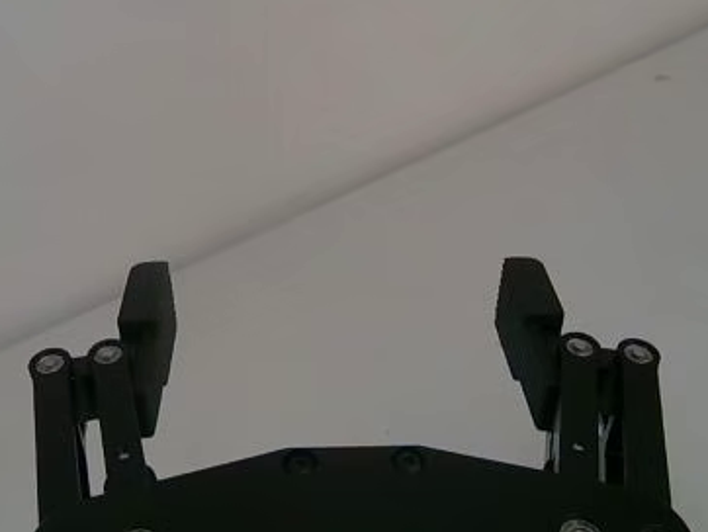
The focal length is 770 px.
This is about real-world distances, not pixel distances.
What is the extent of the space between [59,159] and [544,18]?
32.9 centimetres

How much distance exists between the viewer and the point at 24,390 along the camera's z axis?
0.39 m

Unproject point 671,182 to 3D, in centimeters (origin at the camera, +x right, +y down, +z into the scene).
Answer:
(18.1, -4.8, 44.6)

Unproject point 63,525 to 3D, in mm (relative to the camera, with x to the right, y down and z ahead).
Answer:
(-39, 35, 104)

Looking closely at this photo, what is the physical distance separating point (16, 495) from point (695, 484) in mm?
275

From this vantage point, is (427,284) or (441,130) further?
(441,130)

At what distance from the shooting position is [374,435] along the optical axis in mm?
327

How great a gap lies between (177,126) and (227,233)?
7.7 cm

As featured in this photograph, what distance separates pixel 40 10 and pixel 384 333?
0.22m

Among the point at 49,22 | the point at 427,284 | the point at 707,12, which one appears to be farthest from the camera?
the point at 707,12

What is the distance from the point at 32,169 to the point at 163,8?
0.10m

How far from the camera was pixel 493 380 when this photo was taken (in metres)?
0.34

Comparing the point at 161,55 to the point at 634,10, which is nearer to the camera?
the point at 161,55

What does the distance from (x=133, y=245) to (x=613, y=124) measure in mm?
318

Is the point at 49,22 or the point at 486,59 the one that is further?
the point at 486,59

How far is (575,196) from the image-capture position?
44.7 centimetres

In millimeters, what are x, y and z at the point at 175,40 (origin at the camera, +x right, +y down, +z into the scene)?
(-88, -111, 366)

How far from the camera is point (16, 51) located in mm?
328

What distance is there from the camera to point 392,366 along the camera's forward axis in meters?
0.36

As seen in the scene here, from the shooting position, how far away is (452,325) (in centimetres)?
37.3

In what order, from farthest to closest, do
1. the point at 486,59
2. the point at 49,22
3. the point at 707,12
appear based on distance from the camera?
the point at 707,12, the point at 486,59, the point at 49,22

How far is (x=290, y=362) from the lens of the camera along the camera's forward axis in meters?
0.37

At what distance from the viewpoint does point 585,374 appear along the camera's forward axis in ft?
0.48
